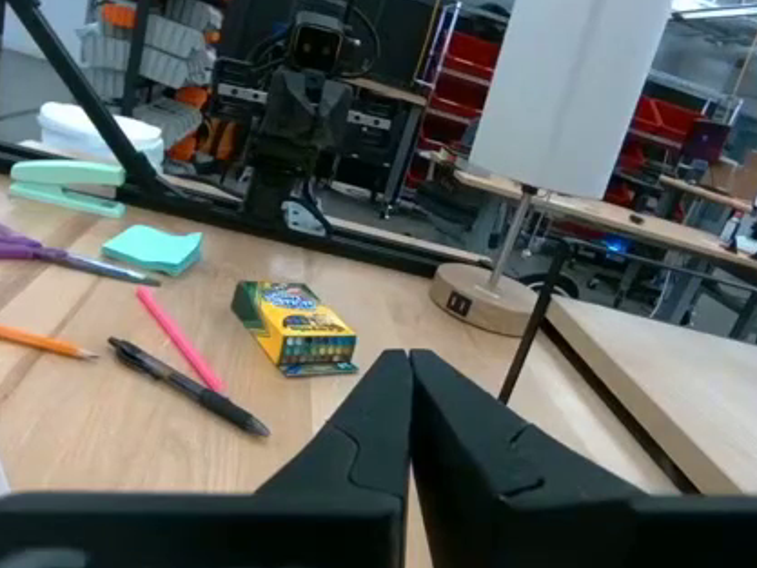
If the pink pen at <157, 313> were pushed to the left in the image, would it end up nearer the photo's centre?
no
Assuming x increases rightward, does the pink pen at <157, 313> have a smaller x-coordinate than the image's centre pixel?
yes
